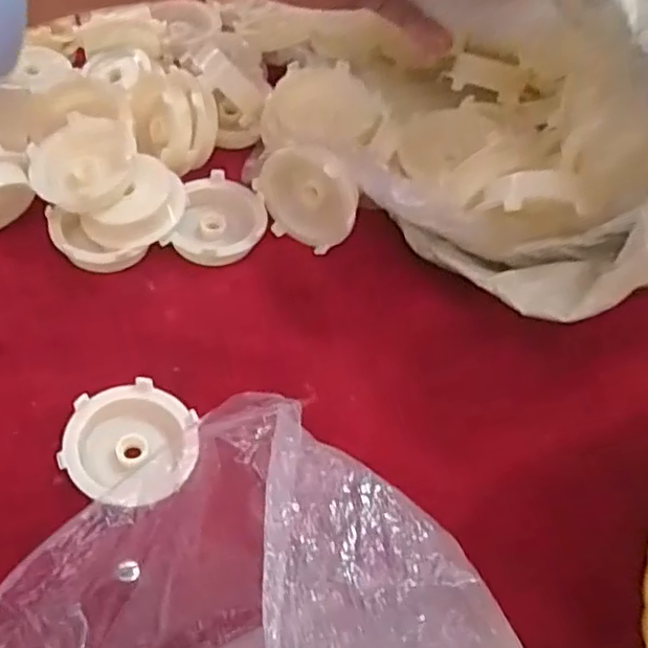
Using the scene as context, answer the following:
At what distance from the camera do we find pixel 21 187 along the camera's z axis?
34.0 cm

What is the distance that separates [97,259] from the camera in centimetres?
34.8

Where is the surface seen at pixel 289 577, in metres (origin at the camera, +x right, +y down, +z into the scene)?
(-0.009, 0.063, 0.161)

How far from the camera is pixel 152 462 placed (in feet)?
0.948

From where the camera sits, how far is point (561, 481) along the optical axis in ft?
1.073

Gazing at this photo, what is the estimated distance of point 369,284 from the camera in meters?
0.382

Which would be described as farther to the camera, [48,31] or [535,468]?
[48,31]

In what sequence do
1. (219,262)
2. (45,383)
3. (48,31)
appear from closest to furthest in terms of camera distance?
(45,383)
(219,262)
(48,31)

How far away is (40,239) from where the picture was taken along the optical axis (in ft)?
1.167

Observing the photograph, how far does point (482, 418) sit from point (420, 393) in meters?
0.032

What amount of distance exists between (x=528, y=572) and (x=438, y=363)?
11.1cm

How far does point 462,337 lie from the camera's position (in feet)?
1.233

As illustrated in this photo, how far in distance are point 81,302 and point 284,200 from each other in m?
0.126

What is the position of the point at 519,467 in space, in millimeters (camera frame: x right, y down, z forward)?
(90, 70, 330)

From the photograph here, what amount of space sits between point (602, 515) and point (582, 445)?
0.121 feet

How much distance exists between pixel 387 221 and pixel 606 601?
22.6 cm

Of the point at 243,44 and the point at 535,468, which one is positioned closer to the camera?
the point at 535,468

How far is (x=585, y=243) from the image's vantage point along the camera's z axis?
0.343m

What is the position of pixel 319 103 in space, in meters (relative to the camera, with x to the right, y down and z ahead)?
(-0.006, -0.129, 0.419)

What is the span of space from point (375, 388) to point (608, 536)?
120 mm

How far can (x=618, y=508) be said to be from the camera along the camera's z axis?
0.317m

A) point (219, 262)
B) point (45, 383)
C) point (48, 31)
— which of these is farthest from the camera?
point (48, 31)

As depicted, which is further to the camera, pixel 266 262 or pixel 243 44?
pixel 243 44
